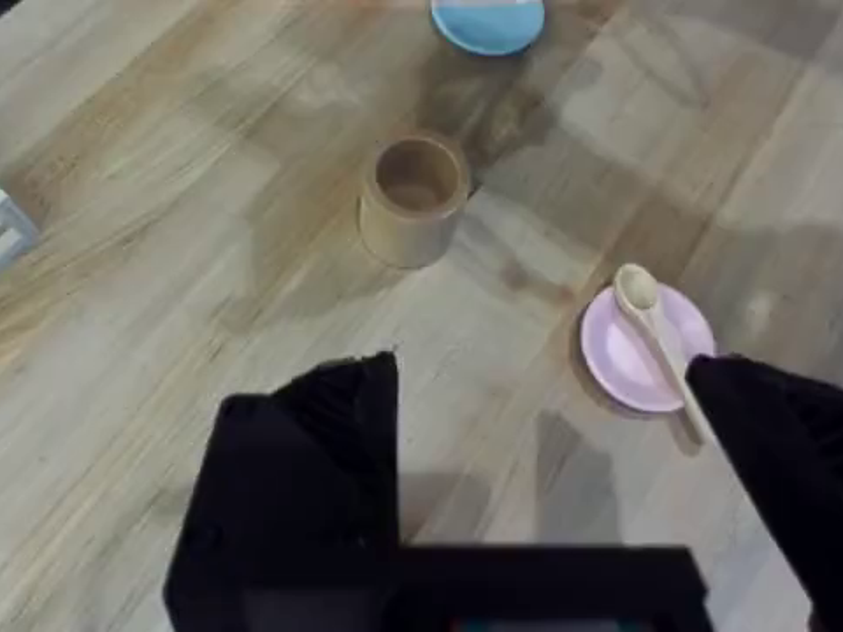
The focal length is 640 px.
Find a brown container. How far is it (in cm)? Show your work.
Pixel: (417, 174)
Edge pixels: (407, 268), (420, 131)
Apparent size = √((420 - 407)² + (268 - 131)²) = 138 px
True size ≈ 7.7 cm
Depth = focal length · true size / apparent size = 640 · 7.7 / 138 = 35.7 cm
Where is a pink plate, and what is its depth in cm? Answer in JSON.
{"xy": [624, 367], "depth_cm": 37.1}
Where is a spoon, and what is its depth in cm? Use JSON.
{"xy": [636, 283], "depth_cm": 37.5}
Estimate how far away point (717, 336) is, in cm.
38.7
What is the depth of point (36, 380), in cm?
34.2
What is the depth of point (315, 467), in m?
0.16
